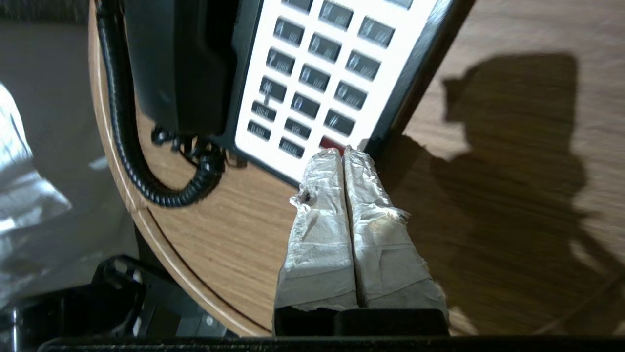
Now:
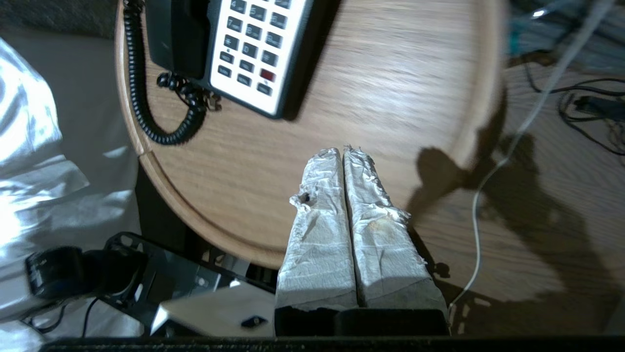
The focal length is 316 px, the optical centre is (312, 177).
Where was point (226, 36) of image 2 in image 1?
[265, 78]
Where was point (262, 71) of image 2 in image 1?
[325, 140]
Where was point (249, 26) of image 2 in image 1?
[306, 68]
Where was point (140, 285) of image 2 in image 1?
[139, 319]
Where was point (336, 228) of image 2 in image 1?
on the gripper
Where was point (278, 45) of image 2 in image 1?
[357, 105]
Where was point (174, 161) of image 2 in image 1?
[178, 224]
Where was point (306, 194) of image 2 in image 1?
on the gripper
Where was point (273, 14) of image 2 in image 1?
[353, 54]
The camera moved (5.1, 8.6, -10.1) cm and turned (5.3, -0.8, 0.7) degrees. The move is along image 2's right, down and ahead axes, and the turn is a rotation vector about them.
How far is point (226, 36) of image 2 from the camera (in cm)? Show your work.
In image 1: (265, 78)
Lens distortion: small
Without the rotation = (265, 78) rotated by (-5.3, 0.8, -0.7) degrees = (270, 110)
Parallax in y = 110 - 36 = 74 px
Pixels from centre = 110 - 177 = -67 px
Depth = (focal length × move down - pixels from centre × move ahead) / parallax = (316 × 8.6 - (-67) × (-10.1)) / 74 = (2717.6 - 676.7) / 74 = 2040.9 / 74 = 27.6 cm
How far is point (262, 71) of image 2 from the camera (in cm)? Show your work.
In image 1: (325, 140)
Lens distortion: small
Without the rotation = (325, 140) rotated by (-5.3, 0.8, -0.7) degrees = (329, 169)
Parallax in y = 169 - 71 = 98 px
Pixels from centre = 169 - 177 = -8 px
Depth = (focal length × move down - pixels from centre × move ahead) / parallax = (316 × 8.6 - (-8) × (-10.1)) / 98 = (2717.6 - 80.8) / 98 = 2636.8 / 98 = 26.9 cm
